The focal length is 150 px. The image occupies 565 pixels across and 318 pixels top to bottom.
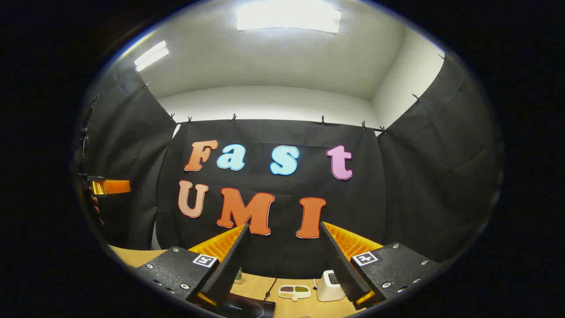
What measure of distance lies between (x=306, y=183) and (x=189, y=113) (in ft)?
6.729

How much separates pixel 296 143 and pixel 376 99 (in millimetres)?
2023

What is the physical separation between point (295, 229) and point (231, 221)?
0.351 m

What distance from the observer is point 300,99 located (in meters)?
1.814

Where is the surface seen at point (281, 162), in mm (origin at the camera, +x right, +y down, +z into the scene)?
(9, -65, 820)

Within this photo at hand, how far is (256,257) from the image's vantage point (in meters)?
0.655

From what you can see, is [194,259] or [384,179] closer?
[194,259]

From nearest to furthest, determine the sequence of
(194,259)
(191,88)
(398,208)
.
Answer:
(194,259), (398,208), (191,88)

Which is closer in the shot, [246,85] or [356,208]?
[356,208]

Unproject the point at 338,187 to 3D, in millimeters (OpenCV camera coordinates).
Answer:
(323, 92, 761)

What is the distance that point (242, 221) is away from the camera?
726 mm

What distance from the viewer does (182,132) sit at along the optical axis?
0.965m

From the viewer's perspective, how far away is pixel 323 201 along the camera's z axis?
73.9cm

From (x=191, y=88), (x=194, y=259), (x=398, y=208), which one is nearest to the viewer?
(x=194, y=259)

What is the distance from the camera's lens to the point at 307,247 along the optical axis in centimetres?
66.5

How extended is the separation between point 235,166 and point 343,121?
1.612m

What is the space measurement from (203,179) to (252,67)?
1.913 metres

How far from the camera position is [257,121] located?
94.1 centimetres

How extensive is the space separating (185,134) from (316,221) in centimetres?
117.9

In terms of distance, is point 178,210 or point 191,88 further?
point 191,88

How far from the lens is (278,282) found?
54.2cm

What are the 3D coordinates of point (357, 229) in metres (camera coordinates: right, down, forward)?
(0.434, 0.360, 0.675)

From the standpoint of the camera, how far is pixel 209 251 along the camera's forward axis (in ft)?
0.263
